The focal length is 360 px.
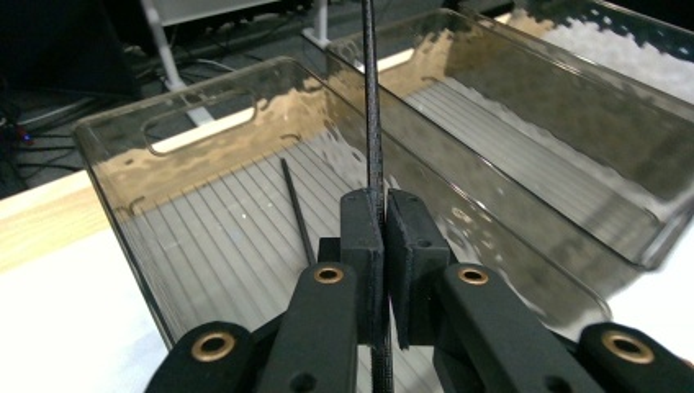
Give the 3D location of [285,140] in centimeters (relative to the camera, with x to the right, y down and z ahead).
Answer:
(-5.5, -5.0, 31.8)

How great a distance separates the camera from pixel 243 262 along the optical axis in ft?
0.785

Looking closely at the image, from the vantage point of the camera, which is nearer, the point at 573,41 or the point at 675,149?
the point at 675,149

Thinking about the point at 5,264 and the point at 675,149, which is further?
the point at 675,149

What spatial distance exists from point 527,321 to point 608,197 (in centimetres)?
30.6

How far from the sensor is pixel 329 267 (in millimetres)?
72

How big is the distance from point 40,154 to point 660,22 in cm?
164.6

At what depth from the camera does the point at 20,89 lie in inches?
51.92

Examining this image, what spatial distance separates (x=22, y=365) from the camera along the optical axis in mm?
195

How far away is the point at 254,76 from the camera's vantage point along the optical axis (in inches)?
10.45

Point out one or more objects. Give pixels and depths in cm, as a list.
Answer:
- black chopstick (374, 123): 11.8 cm

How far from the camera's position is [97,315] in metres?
0.214

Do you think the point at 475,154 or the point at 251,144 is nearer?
the point at 475,154

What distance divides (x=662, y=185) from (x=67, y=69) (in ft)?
5.298

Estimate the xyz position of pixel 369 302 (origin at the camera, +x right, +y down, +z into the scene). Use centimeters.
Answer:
(0.5, 2.3, 7.9)

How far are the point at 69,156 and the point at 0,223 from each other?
1228mm

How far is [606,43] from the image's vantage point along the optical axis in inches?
15.85

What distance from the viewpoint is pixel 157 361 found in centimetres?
19.9
